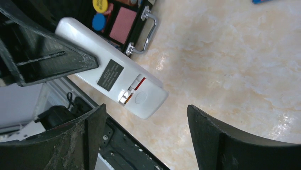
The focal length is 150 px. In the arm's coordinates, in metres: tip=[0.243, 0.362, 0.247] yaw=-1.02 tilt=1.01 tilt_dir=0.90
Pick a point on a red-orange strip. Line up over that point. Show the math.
Red-orange strip: pixel (139, 84)
Where the gripper would land: (161, 104)
Error right in the image ≈ -0.018 m
Error up in the image ≈ 0.024 m
Image right, in the arm's axes = (cos(yaw), sin(yaw)) = (cos(-1.02), sin(-1.02)) = (0.523, -0.852)
Image up, in the arm's axes = (-sin(yaw), cos(yaw)) = (0.852, 0.523)
Move = error right × image right + error up × image up = -0.018 × (0.523, -0.852) + 0.024 × (0.852, 0.523) = (0.011, 0.028) m
New position = tip + move = (0.243, 0.362) + (0.011, 0.028) = (0.254, 0.390) m
Distance to move = √(0.011² + 0.028²) = 0.030 m
Lined up before moving (within 0.02 m)? 0.030 ≥ 0.02, so no
